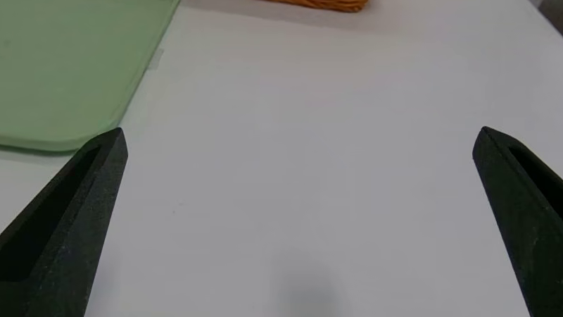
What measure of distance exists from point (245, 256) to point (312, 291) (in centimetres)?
3.6

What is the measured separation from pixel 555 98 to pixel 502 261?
212 millimetres

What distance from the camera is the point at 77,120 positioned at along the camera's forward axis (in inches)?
10.86

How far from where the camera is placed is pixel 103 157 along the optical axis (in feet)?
0.33

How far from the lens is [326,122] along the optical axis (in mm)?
317

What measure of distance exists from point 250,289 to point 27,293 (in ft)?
0.49

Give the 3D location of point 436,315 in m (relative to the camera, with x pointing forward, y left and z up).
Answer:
(0.217, -0.072, -0.074)

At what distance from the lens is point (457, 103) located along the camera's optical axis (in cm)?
36.4

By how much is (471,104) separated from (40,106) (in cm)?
31.4

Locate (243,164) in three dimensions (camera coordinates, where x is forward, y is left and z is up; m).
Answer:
(0.273, 0.023, -0.004)

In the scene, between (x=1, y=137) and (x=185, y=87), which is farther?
(x=185, y=87)

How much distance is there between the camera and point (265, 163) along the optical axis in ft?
0.91

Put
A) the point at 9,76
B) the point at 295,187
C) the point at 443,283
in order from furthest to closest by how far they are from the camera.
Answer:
1. the point at 9,76
2. the point at 295,187
3. the point at 443,283

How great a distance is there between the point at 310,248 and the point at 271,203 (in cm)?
3.4

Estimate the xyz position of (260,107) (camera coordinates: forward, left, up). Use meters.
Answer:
(0.319, 0.015, 0.036)

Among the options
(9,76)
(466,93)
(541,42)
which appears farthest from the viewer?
(541,42)

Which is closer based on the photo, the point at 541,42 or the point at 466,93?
the point at 466,93

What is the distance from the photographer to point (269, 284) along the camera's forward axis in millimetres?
215

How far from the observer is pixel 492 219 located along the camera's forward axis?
0.27m

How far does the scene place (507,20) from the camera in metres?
0.52

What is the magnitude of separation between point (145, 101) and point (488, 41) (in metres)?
0.35

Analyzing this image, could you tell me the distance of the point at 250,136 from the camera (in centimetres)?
29.4

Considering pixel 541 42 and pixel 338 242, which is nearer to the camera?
pixel 338 242
